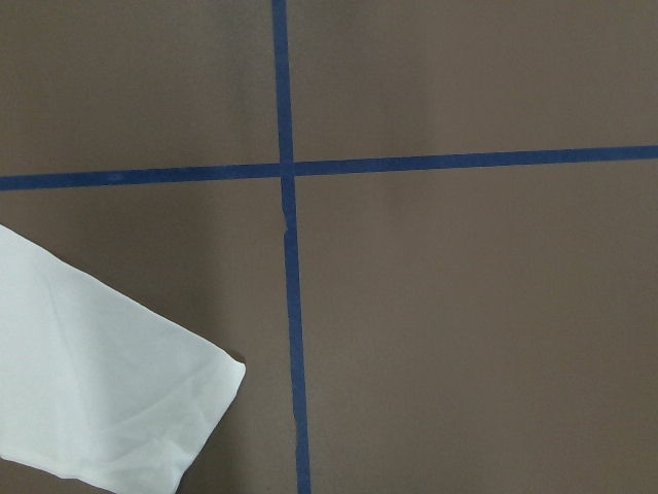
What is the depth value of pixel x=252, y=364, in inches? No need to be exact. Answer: Around 14 inches.
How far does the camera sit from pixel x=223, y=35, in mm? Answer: Approximately 336 millimeters.
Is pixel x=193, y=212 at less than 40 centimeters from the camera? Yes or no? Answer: yes
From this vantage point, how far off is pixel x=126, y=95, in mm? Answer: Close to 332 millimeters.
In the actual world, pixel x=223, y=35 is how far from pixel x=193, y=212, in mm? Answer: It's about 127 millimeters.
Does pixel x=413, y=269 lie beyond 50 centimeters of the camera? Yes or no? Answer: no
